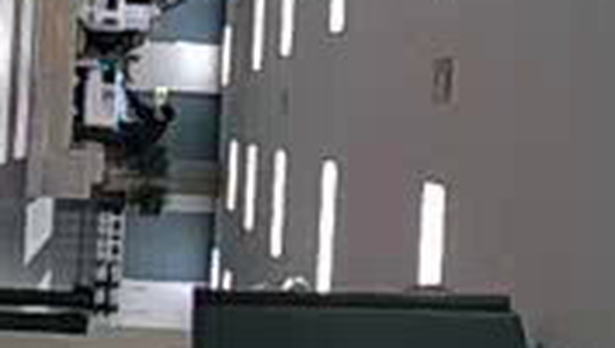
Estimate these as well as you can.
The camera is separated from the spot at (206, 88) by 1318.0 centimetres.
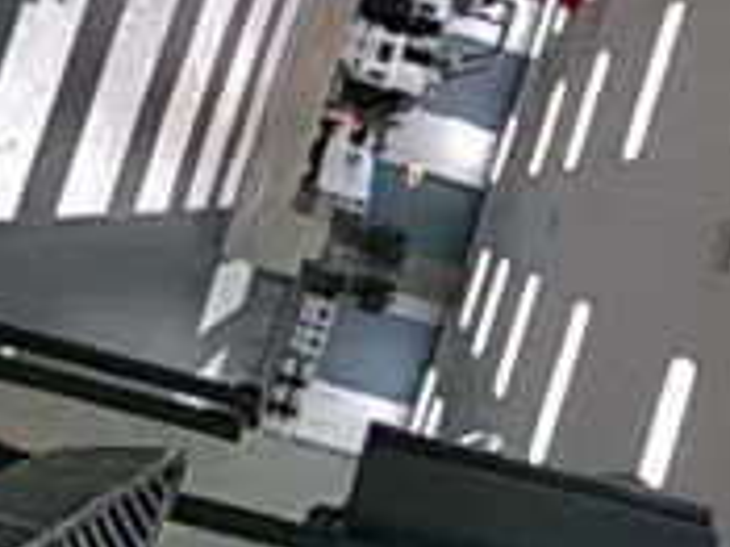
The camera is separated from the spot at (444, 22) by 958.5 centimetres.
